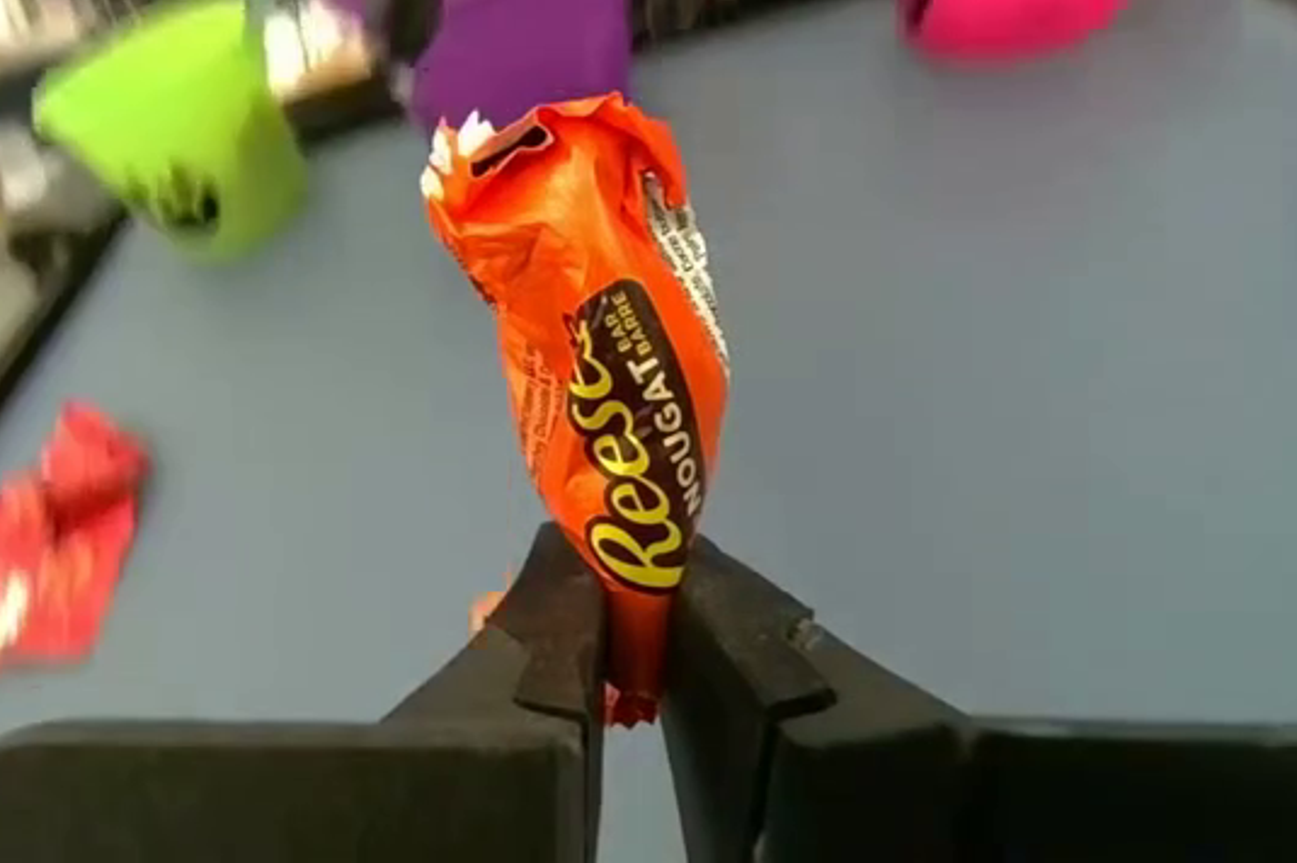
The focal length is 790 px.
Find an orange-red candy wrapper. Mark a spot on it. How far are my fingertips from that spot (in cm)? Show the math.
Where the fingertips would meet: pixel (624, 572), depth ≈ 11.0 cm
Orange-red candy wrapper: pixel (558, 207), depth ≈ 8.0 cm
Ahead = object depth − fingertip depth = 8.0 − 11.0 = -3.0 cm
Right of the fingertips ≈ -0.9 cm
Down from the fingertips ≈ -4.2 cm
Distance = √(ahead² + right² + down²) = √((-3.0)² + (-0.9)² + (-4.2)²) = 5.2 cm
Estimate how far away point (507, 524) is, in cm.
31.2
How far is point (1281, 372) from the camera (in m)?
0.255
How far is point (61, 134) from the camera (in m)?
0.466
